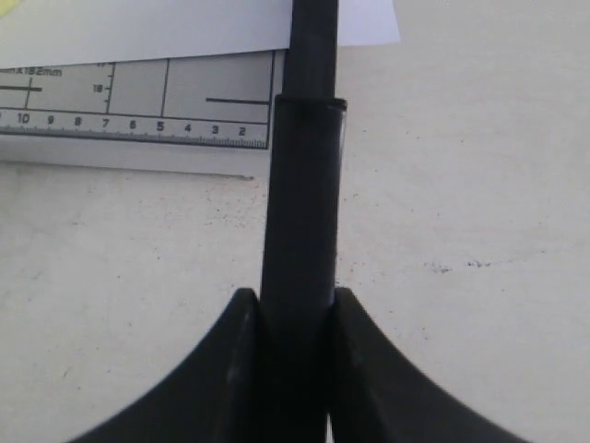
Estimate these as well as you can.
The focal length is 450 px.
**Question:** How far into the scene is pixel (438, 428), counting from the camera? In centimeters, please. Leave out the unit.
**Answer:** 6.2

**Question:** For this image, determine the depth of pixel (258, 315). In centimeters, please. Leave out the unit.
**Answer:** 10.2

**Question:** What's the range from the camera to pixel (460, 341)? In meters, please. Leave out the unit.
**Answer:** 0.181

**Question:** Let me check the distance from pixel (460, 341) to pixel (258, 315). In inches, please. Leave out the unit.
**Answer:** 4.4

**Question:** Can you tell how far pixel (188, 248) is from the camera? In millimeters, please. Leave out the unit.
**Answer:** 188

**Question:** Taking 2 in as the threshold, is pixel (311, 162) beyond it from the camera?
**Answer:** yes

